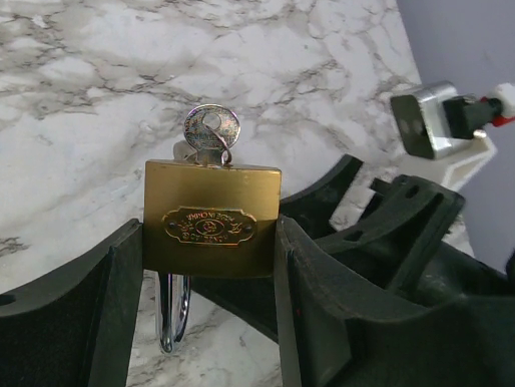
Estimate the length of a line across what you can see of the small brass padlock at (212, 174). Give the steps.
Real size ~ 6.1 cm
Edge pixels: (208, 276), (216, 105)
Size in the image = sqrt((216 - 208)**2 + (276 - 105)**2) = 171 px
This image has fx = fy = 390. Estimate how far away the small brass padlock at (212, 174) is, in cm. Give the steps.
Depth = focal length * real size / size in the image = 390 * 6.1 / 171 = 13.9 cm
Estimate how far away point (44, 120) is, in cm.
31.3
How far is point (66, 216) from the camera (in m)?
0.306
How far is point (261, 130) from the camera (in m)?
0.418
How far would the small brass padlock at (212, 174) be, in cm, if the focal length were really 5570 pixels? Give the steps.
Depth = focal length * real size / size in the image = 5570 * 6.1 / 171 = 198.7 cm
